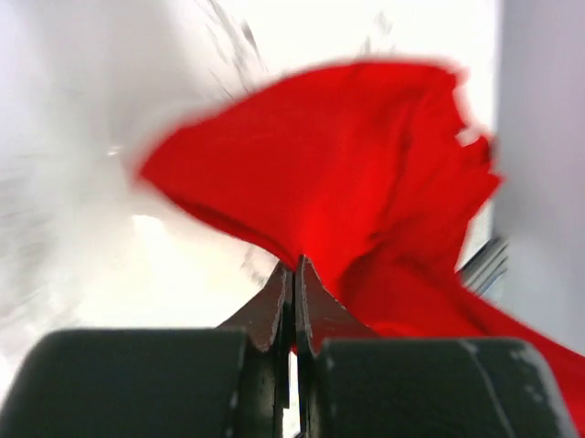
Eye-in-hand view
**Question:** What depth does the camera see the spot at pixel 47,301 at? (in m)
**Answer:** 0.202

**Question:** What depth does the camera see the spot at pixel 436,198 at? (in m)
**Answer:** 0.405

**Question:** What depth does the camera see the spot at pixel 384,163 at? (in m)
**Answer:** 0.340

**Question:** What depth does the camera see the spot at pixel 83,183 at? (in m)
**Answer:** 0.201

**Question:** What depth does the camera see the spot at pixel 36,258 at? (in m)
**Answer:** 0.194

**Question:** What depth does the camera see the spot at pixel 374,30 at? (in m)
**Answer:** 0.326

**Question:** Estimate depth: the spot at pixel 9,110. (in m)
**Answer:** 0.174

